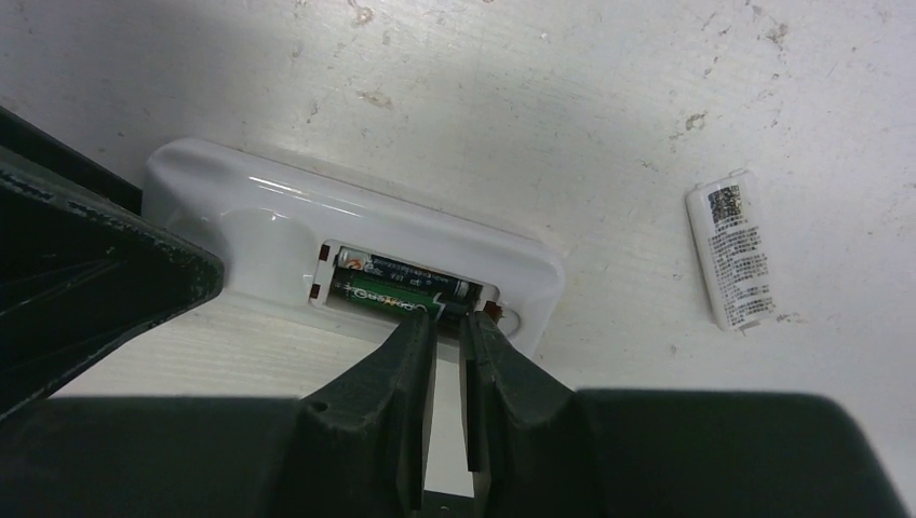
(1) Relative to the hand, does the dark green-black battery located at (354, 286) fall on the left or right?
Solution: left
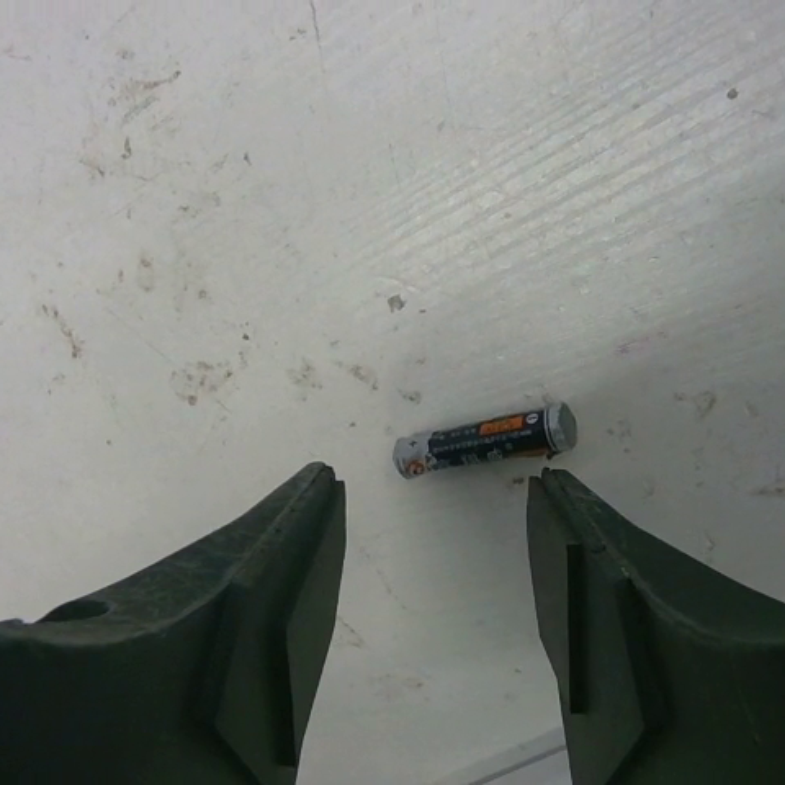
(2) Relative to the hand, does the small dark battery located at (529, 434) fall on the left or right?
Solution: right
